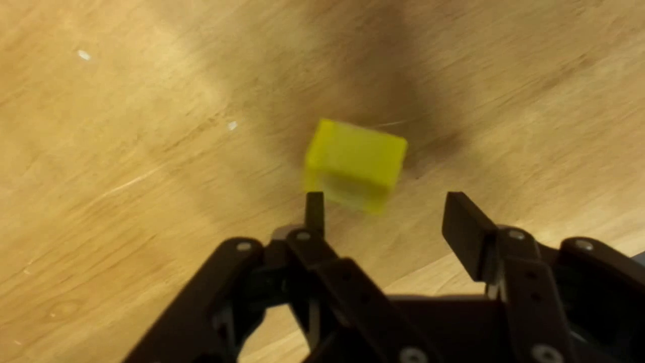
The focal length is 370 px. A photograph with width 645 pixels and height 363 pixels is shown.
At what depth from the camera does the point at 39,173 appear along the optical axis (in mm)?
205

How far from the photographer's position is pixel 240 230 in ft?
0.74

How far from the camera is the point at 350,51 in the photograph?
7.21 inches

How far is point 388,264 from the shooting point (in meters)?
0.24

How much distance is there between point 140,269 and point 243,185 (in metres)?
0.09

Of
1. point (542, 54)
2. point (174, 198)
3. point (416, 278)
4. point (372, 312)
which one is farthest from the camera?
point (416, 278)

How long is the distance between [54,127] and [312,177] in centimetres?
14.0

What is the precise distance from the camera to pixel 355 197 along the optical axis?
0.569 ft

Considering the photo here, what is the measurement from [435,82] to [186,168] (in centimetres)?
14.2

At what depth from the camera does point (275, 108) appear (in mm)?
194

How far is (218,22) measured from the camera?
175 mm

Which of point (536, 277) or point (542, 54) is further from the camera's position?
point (542, 54)

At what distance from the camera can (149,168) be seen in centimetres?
20.6

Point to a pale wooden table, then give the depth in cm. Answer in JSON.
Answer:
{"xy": [126, 282], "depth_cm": 24.0}

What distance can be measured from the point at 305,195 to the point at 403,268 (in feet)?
0.28

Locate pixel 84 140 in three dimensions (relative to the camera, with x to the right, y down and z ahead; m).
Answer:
(-0.128, -0.023, 0.198)

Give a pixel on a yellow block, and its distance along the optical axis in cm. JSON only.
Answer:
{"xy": [356, 156], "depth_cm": 16.6}

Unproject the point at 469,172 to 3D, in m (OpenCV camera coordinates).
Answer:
(0.084, -0.007, 0.214)
